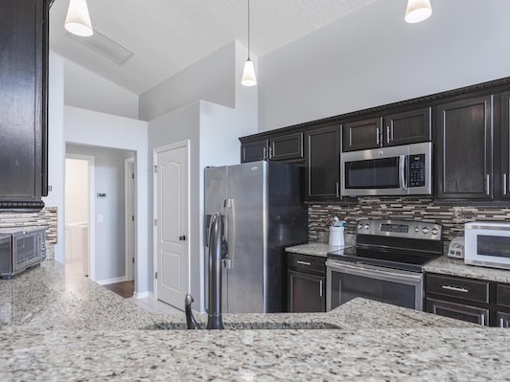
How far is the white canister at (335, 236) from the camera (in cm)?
318.8
